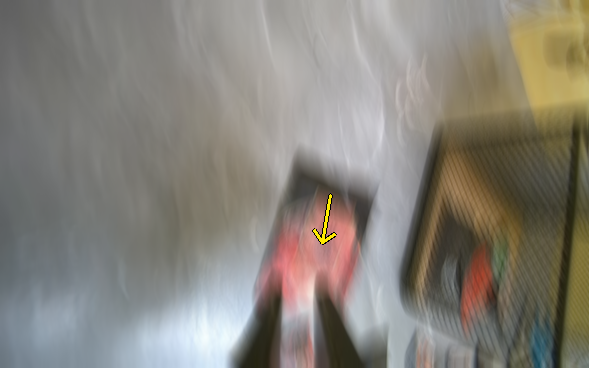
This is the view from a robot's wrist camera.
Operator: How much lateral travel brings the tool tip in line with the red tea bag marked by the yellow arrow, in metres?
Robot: right by 0.019 m
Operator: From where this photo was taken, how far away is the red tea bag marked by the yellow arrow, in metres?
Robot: 0.146 m
